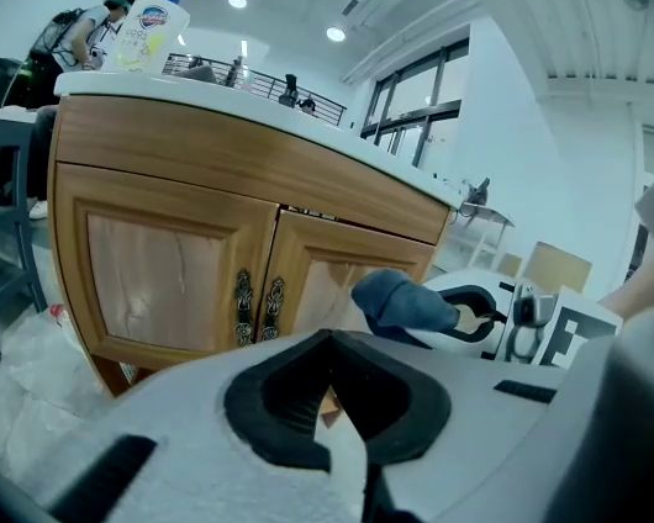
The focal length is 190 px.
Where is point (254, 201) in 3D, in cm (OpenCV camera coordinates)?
(-7.3, -5.9, 17.4)

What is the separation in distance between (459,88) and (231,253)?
4305 mm

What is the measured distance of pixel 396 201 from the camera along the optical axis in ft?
0.777

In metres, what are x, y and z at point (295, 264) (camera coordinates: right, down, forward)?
(-0.038, 0.004, 0.225)

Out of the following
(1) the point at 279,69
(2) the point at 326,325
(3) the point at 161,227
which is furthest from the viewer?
(1) the point at 279,69

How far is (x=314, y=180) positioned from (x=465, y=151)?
300.5 centimetres

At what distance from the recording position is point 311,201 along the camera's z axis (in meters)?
0.197

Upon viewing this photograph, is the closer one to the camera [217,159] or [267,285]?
[217,159]

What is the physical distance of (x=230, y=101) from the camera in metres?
0.123

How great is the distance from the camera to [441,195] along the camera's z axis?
0.833ft

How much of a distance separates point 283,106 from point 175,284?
0.750ft

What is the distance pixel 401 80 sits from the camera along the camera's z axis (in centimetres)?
330.5

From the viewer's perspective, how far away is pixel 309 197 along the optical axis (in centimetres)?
19.3

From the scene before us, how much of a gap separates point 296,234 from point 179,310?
179 millimetres

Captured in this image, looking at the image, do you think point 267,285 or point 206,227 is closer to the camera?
point 206,227

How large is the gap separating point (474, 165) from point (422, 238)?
8.784 ft

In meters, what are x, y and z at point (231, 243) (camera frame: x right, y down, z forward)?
(-0.102, -0.017, 0.186)

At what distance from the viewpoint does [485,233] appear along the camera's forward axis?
145.5 centimetres

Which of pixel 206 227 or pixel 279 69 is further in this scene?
pixel 279 69

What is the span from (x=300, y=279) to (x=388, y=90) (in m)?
6.140

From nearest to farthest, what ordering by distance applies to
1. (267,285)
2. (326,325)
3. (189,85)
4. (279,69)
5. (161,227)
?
(189,85)
(161,227)
(267,285)
(326,325)
(279,69)

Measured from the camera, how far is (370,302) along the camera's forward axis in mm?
173

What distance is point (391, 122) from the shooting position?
3571 mm
